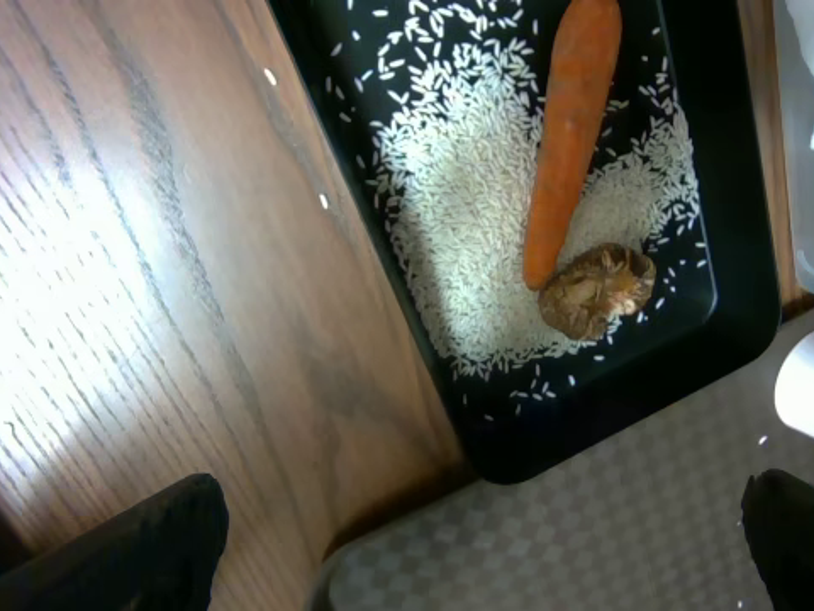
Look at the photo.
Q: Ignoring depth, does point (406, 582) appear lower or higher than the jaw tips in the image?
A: Lower
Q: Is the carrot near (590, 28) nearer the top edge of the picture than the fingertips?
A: Yes
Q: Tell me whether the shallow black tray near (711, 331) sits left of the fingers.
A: No
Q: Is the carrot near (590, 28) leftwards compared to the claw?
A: No
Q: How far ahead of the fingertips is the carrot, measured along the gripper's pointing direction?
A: About 19.2 cm
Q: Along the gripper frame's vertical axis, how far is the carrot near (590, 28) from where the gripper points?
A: 7.6 cm up
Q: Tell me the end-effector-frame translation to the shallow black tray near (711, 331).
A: 13.4 cm right; 8.6 cm down; 21.9 cm forward
